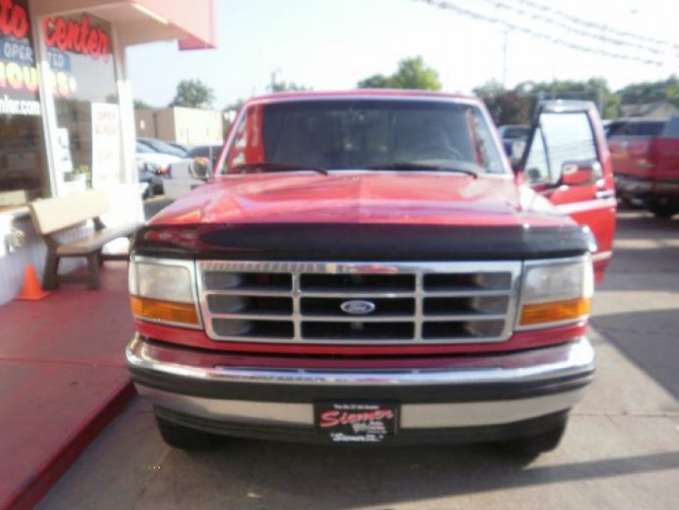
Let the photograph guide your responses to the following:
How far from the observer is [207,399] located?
256 centimetres

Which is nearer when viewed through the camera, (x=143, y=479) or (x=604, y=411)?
(x=143, y=479)

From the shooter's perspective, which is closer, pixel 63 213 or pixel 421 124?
pixel 421 124

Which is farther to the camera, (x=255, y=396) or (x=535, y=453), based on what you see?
(x=535, y=453)

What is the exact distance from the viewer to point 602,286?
7076 millimetres

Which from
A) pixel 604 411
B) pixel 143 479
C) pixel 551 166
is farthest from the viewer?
pixel 551 166

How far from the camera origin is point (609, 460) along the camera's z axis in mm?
3300

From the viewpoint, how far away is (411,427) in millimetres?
2528

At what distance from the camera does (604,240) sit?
537 cm

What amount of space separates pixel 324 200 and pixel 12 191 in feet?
15.3

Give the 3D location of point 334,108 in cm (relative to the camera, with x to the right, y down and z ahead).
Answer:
(-3, -98, 416)

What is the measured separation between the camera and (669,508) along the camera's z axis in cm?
288

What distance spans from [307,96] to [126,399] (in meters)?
2.36

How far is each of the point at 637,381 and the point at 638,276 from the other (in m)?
3.60

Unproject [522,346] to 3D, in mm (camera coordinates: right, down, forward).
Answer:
(775, 388, 2601)

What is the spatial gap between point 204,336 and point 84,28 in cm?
629

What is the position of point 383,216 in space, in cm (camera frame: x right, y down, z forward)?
(18, -16, 258)

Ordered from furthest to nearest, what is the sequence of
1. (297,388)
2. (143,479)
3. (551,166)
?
(551,166)
(143,479)
(297,388)

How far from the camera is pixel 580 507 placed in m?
2.88

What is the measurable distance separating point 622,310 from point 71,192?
20.0 feet

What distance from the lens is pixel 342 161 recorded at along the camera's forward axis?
3897 millimetres

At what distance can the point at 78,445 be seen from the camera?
3412 millimetres

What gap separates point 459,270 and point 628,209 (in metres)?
13.1
